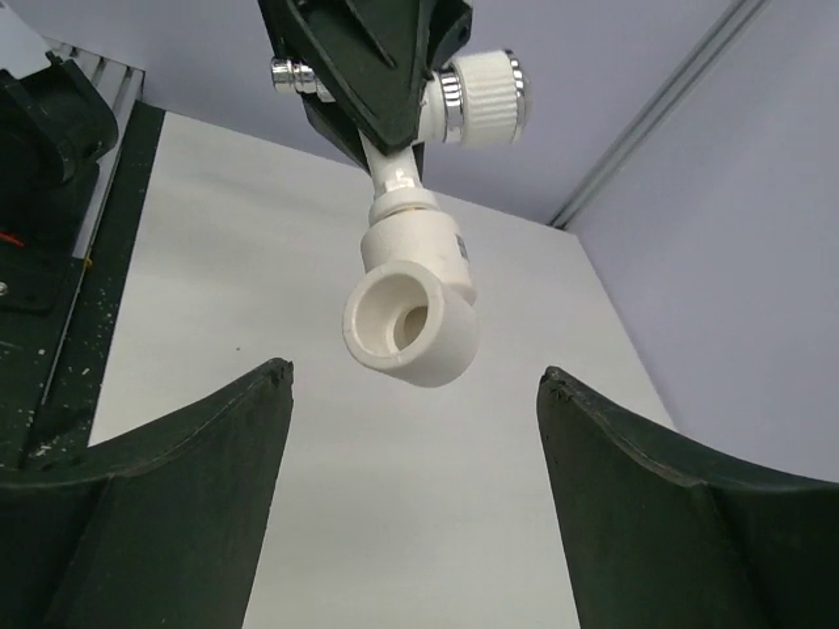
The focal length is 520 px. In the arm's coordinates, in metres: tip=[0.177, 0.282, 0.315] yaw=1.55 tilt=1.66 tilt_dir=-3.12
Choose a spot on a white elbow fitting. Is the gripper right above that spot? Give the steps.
White elbow fitting: at (421, 245)
Going straight down, the gripper lands at: (412, 375)
Gap right in the picture ≈ -0.004 m
Gap up in the picture ≈ 0.046 m
Picture right, in the arm's axes = (cos(yaw), sin(yaw)) = (cos(1.55), sin(1.55)) = (0.021, 1.000)
Picture up, in the arm's axes = (-sin(yaw), cos(yaw)) = (-1.000, 0.021)
Move = gap right * picture right + gap up * picture up = -0.004 * (0.021, 1.000) + 0.046 * (-1.000, 0.021) = (-0.046, -0.003) m
Target = tip + move = (0.177, 0.282) + (-0.046, -0.003) = (0.131, 0.279) m
Length of the move = sqrt((-0.046)^2 + (-0.003)^2) = 0.046 m
Lined up (within 0.02 m)? 0.046 >= 0.02, so no
